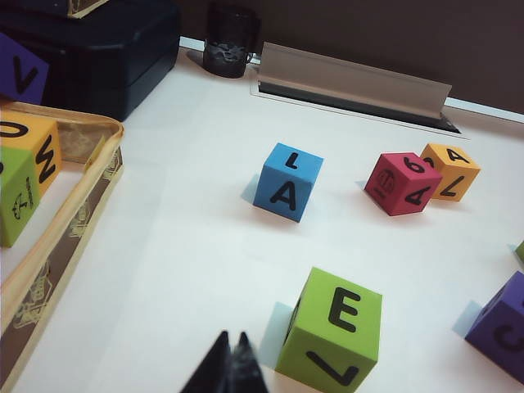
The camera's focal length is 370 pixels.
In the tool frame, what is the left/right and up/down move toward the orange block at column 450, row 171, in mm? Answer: right by 222, down by 109
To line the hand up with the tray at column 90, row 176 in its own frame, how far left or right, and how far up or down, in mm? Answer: left by 126, down by 42
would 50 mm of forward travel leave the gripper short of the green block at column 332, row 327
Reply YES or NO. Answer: YES
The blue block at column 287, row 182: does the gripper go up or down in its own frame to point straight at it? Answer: down
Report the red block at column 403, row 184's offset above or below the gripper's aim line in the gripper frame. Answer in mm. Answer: down by 100
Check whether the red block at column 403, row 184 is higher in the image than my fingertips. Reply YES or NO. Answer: YES
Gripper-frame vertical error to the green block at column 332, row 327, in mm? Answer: down by 90
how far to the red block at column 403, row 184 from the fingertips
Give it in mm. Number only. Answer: 339
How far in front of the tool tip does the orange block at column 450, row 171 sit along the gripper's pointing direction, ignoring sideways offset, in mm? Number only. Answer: 341
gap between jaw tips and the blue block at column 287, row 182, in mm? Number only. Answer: 258
